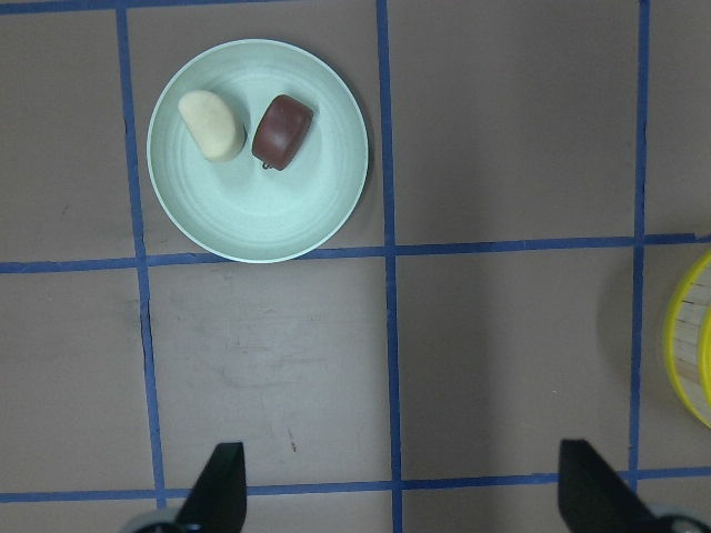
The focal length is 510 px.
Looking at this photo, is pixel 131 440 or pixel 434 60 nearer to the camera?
pixel 434 60

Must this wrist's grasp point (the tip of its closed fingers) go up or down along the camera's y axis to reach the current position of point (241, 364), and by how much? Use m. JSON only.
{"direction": "down", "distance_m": 0.041}

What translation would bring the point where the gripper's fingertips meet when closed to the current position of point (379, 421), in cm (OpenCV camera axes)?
(0.7, 9.9, 35.8)

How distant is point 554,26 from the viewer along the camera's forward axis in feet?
1.573

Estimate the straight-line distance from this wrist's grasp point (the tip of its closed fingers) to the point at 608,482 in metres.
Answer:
0.062

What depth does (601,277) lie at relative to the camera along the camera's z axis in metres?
0.504

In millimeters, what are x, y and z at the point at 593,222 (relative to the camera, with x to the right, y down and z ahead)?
(226, -42, 498)

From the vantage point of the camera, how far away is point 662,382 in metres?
0.514

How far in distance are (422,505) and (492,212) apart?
30.7 cm

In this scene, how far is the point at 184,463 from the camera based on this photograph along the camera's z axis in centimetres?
52.3

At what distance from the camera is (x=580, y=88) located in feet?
1.593

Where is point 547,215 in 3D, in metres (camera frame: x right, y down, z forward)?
(0.181, -0.048, 0.498)

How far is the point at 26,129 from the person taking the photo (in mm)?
488

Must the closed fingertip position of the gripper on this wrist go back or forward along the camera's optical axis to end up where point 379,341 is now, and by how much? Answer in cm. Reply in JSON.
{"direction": "forward", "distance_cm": 35.0}

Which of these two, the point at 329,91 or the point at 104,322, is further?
the point at 104,322

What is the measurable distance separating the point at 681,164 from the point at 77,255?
592mm

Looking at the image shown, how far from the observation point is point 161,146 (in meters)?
0.474

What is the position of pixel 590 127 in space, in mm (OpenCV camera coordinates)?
(219, -132, 489)

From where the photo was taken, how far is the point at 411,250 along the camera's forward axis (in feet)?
1.645

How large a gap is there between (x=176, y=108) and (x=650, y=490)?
0.603 meters

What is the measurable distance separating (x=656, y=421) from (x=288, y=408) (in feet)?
1.220

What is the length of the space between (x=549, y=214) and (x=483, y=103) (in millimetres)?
124

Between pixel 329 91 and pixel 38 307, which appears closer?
pixel 329 91

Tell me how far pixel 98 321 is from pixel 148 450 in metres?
0.140

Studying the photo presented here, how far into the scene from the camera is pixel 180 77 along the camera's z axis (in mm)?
460
